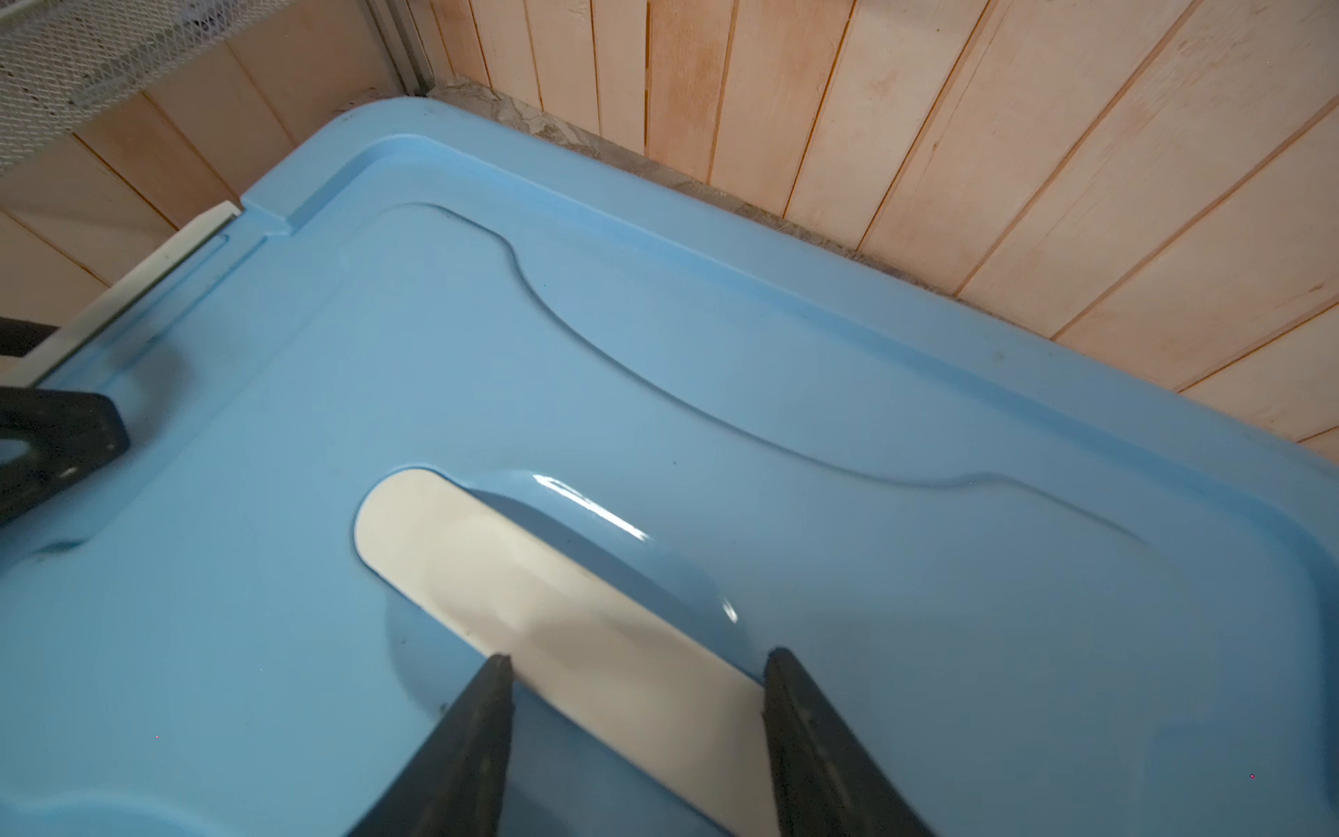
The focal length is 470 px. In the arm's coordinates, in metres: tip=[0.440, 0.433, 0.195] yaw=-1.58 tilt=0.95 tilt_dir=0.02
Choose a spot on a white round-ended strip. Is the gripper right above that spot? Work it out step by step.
White round-ended strip: at (607, 660)
Going straight down, the gripper lands at: (631, 677)
Error right in the image ≈ -0.005 m
Error up in the image ≈ 0.003 m
Image right, in the arm's axes = (cos(yaw), sin(yaw)) = (cos(-1.58), sin(-1.58)) = (-0.009, -1.000)
Image up, in the arm's axes = (-sin(yaw), cos(yaw)) = (1.000, -0.009)
Move = error right · image right + error up · image up = -0.005 · (-0.009, -1.000) + 0.003 · (1.000, -0.009) = (0.003, 0.005) m
New position = tip + move = (0.440, 0.433) + (0.003, 0.005) = (0.443, 0.438) m
Distance to move = √(0.003² + 0.005²) = 0.006 m
Lined up (within 0.02 m)? 0.006 < 0.02, so yes
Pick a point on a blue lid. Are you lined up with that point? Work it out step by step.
Blue lid: at (1034, 556)
Going straight down, the gripper lands at: (631, 677)
Error right in the image ≈ 0.092 m
Error up in the image ≈ 0.022 m
Image right, in the arm's axes = (cos(yaw), sin(yaw)) = (cos(-1.58), sin(-1.58)) = (-0.009, -1.000)
Image up, in the arm's axes = (-sin(yaw), cos(yaw)) = (1.000, -0.009)
Move = error right · image right + error up · image up = 0.092 · (-0.009, -1.000) + 0.022 · (1.000, -0.009) = (0.021, -0.092) m
New position = tip + move = (0.440, 0.433) + (0.021, -0.092) = (0.461, 0.341) m
Distance to move = √(0.021² + (-0.092)²) = 0.094 m
Lined up (within 0.02 m)? 0.094 ≥ 0.02, so no
